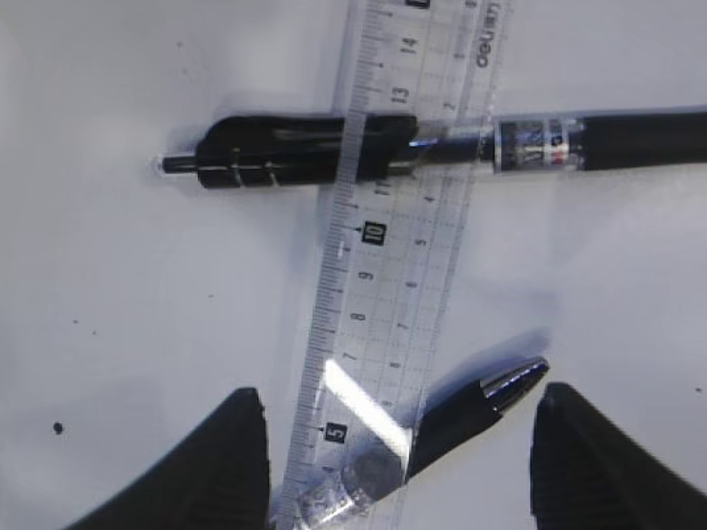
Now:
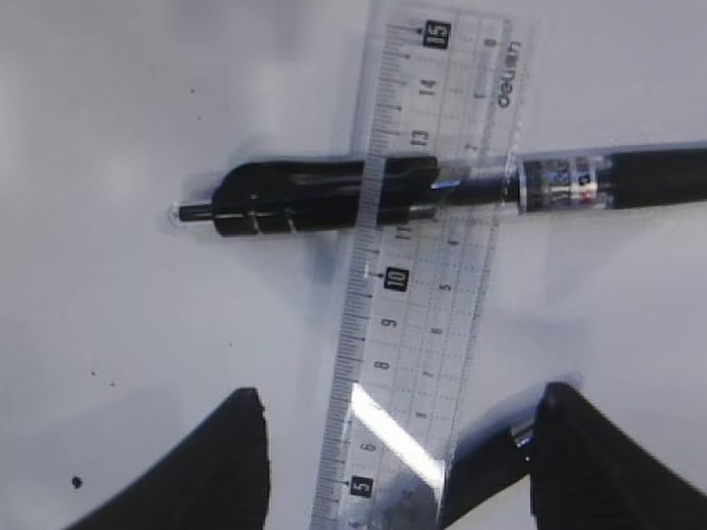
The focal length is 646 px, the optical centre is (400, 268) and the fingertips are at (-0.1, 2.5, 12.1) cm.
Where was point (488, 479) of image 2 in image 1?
[459, 425]
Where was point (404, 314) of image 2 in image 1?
[380, 267]
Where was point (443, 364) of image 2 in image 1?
[417, 317]
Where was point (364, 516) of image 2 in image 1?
[338, 461]
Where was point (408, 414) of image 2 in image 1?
[382, 364]
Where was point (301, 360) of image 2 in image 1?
[280, 311]
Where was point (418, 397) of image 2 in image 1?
[392, 348]
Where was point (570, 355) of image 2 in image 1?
[539, 314]
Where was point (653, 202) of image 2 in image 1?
[623, 165]
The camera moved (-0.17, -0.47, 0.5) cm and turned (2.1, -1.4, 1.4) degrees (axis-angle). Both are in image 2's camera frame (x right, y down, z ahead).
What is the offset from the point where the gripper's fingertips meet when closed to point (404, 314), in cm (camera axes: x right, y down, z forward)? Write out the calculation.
In image 1: (380, 267)
Lens distortion: small
Corrected for the turn = (380, 267) rotated by (-2.1, 1.4, -1.4) degrees = (396, 291)
Disparity in y = 291 - 314 = -23 px
Pixels from centre = 291 - 268 = 23 px
Depth = (focal length × move down - pixels from centre × move ahead) / disparity = (646 × (-0.47) - 23 × 0.5) / (-23) = (-303.62 - 11.5) / (-23) = -315.12 / (-23) = 13.7 cm
Right of the camera = (x - centre x) × depth / focal length = (404 - 400) × 13.7 / 646 = 0.1 cm
Down from the camera = (y - centre y) × depth / focal length = (314 - 268) × 13.7 / 646 = 1.0 cm
From the fingertips = (right, down, depth) - fingertips = (0.1, 1.0, 13.7) - (-0.1, 2.5, 12.1) = (0.2, -1.5, 1.6) cm
Is that point where the fingertips would close? no
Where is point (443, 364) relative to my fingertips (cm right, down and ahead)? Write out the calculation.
In image 1: (417, 317)
Lens distortion: small
Corrected for the turn = (417, 317) rotated by (-2.1, 1.4, -1.4) degrees = (434, 340)
Disparity in y = 340 - 364 = -24 px
Pixels from centre = 340 - 268 = 72 px
Depth = (focal length × move down - pixels from centre × move ahead) / disparity = (646 × (-0.47) - 72 × 0.5) / (-24) = (-303.62 - 36) / (-24) = -339.62 / (-24) = 14.2 cm
Right of the camera = (x - centre x) × depth / focal length = (443 - 400) × 14.2 / 646 = 0.9 cm
Down from the camera = (y - centre y) × depth / focal length = (364 - 268) × 14.2 / 646 = 2.1 cm
From the fingertips = (right, down, depth) - fingertips = (0.9, 2.1, 14.2) - (-0.1, 2.5, 12.1) = (1.0, -0.4, 2.1) cm
Is that point where the fingertips would close? no
